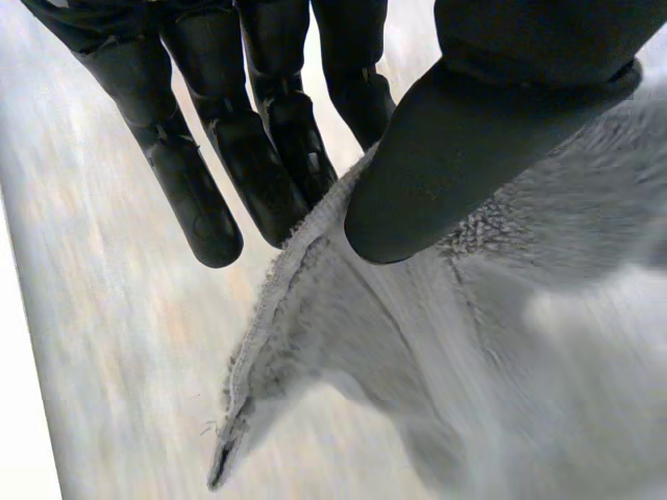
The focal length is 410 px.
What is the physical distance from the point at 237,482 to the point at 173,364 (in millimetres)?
169

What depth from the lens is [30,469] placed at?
0.460m

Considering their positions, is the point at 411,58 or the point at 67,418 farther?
the point at 411,58

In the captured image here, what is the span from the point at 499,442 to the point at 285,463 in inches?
11.32

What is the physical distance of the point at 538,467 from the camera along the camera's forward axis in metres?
0.545

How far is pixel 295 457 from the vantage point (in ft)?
1.703

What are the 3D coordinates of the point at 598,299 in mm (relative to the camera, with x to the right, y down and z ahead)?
(387, 67, 594)

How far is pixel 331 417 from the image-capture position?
53.2 cm

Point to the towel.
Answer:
(500, 313)

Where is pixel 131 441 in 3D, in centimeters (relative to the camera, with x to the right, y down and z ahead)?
(-25.2, 23.4, 50.5)

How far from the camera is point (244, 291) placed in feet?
1.799

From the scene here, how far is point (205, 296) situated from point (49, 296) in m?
0.198

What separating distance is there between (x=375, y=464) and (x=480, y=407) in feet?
0.521

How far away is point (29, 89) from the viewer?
56.4 centimetres

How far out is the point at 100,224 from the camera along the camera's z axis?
545 mm

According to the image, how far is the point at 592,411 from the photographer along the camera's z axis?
0.565 metres

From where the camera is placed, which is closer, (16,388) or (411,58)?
(16,388)
